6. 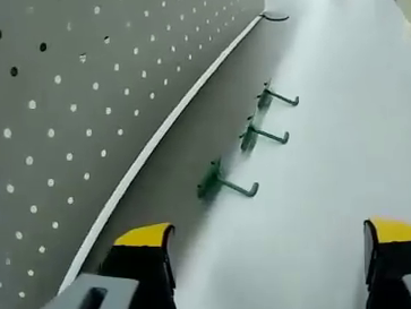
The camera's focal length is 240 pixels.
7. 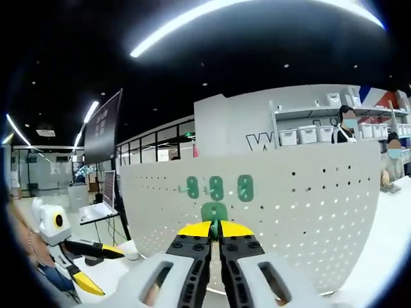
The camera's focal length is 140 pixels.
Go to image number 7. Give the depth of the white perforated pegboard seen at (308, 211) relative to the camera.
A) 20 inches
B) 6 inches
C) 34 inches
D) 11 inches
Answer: B
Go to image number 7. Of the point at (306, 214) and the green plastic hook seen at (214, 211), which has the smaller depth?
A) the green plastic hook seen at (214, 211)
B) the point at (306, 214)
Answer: A
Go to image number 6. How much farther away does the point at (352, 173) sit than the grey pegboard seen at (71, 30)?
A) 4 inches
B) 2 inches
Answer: B
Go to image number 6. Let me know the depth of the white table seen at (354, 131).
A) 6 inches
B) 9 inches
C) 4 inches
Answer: B
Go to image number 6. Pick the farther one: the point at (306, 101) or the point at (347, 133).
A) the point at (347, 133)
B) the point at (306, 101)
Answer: B
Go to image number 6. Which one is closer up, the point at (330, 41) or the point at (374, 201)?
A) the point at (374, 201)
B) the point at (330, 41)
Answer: A
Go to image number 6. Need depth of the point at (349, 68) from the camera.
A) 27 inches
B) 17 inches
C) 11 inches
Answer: C
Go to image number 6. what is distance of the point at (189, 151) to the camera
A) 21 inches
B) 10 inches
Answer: B
